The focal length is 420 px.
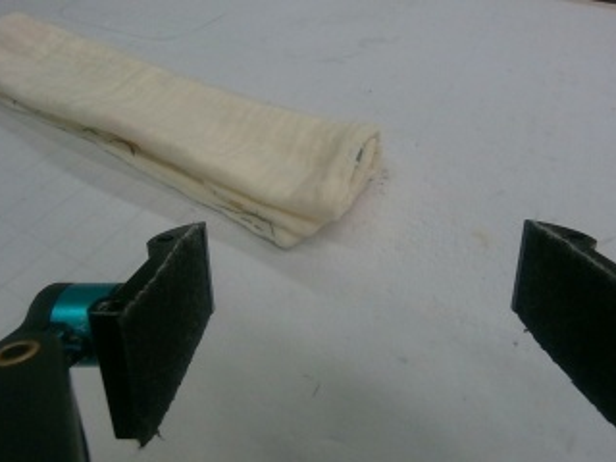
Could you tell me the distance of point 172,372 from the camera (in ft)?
0.260

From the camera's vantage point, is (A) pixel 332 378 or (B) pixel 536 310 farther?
(A) pixel 332 378

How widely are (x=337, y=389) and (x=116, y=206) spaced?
0.137m

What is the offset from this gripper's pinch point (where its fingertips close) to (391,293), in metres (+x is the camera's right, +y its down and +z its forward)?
(0.022, 0.016, 0.053)

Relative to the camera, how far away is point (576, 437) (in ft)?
0.418

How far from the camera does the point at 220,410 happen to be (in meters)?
0.137

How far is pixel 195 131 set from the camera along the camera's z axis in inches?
8.28

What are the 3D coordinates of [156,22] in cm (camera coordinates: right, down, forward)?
(-12.7, -17.5, 35.2)

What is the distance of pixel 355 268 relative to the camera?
0.571 ft

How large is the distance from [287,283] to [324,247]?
0.079 feet

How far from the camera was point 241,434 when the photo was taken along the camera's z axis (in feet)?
0.434

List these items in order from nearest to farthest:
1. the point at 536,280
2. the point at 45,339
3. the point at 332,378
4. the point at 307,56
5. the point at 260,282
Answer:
the point at 45,339 → the point at 536,280 → the point at 332,378 → the point at 260,282 → the point at 307,56

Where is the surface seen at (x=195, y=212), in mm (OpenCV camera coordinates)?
(-53, -9, 199)

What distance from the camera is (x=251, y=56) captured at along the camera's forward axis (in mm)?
303

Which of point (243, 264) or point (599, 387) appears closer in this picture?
point (599, 387)

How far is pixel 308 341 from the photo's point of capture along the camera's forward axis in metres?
0.153

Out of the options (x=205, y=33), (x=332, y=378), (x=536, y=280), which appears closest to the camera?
(x=536, y=280)

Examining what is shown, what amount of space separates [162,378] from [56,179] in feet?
0.606

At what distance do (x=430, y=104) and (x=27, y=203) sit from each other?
0.227 m

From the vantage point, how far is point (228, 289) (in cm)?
16.9

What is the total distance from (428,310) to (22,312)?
158 mm

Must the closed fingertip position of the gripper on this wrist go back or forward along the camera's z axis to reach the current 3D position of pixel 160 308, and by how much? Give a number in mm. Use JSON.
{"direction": "back", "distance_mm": 36}

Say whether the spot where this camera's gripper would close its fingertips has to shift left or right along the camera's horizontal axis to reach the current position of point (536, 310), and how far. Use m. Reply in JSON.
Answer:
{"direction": "right", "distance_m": 0.039}

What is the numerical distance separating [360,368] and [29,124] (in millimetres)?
243

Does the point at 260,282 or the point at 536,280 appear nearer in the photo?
the point at 536,280

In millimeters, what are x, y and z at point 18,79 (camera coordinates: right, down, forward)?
(-177, -92, 257)

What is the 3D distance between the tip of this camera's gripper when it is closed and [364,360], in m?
0.052
